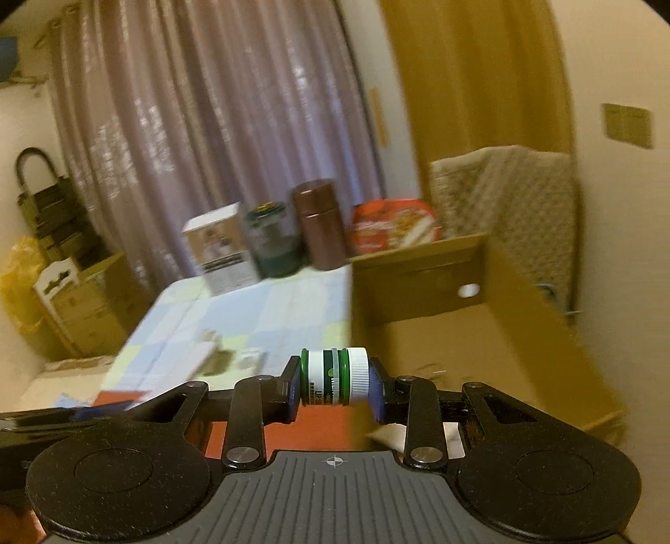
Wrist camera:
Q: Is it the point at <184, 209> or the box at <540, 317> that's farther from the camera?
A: point at <184, 209>
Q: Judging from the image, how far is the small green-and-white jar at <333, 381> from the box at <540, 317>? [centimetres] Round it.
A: 28
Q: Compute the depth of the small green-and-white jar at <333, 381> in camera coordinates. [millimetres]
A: 122
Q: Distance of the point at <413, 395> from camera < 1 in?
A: nope
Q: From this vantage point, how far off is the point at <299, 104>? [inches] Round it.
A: 52
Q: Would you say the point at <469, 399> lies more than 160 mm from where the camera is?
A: nope
